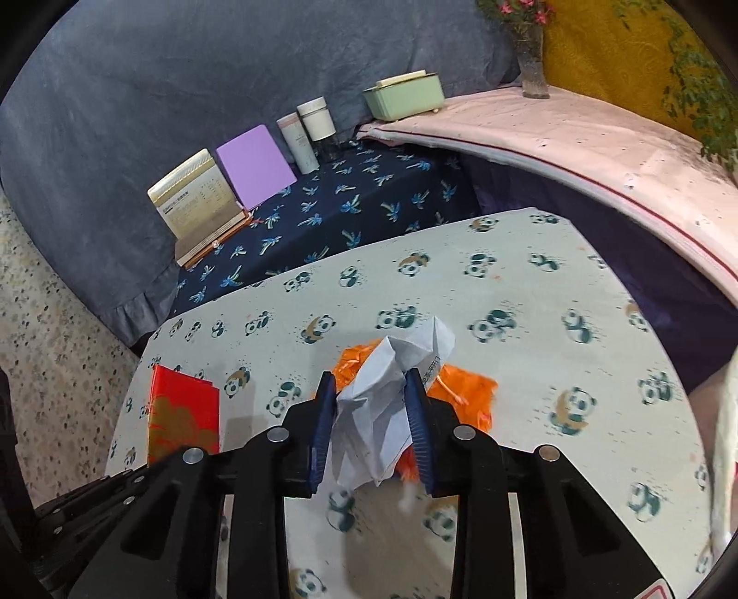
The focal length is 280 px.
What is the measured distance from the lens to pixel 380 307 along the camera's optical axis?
0.268m

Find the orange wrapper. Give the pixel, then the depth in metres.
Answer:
[466, 396], 0.165 metres

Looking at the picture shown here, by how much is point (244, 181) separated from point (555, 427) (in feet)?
2.748

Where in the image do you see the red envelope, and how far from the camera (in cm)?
[181, 414], 14.5 cm

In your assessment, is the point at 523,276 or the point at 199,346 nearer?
the point at 523,276

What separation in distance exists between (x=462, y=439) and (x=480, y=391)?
10.1 centimetres

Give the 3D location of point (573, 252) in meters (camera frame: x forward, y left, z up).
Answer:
(0.236, -0.207, 0.059)

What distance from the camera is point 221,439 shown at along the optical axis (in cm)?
22.4

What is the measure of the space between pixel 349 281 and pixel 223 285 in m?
0.299

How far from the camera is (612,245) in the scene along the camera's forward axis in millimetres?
384

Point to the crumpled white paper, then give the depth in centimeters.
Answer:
(387, 405), 11.7 centimeters

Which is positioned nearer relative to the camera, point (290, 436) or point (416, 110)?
point (290, 436)

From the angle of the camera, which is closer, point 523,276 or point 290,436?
point 290,436

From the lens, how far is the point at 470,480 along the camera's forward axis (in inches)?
2.31

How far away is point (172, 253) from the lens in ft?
2.247

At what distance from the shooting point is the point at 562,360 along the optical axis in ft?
0.572

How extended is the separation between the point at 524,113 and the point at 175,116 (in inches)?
35.45

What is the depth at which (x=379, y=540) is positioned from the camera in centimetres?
13.6

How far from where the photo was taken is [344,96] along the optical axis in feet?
2.220

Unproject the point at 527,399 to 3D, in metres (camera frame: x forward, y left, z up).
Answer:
(0.167, -0.107, -0.061)
